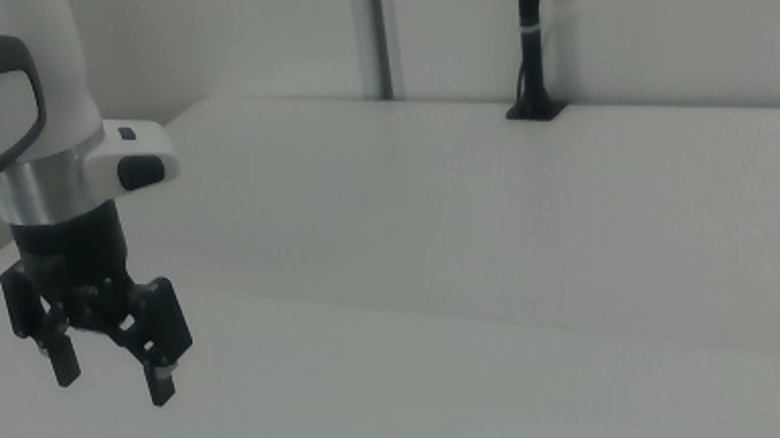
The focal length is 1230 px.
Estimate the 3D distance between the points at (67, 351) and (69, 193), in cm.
18.3
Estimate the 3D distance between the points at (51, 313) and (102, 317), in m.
0.050
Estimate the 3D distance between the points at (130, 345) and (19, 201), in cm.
13.9
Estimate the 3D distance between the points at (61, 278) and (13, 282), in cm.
8.1
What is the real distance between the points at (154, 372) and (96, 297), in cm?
7.1
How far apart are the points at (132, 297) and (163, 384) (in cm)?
7.5
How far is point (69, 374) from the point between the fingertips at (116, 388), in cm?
4.4
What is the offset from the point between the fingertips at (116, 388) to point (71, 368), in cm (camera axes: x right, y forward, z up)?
-3.8, 1.8, 1.6
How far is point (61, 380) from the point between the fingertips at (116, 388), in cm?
4.6
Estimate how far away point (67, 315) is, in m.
0.915
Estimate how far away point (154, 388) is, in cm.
91.5
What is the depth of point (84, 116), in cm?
81.1
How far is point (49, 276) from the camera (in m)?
0.858
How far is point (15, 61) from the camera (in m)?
0.738
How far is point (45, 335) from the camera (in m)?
0.941
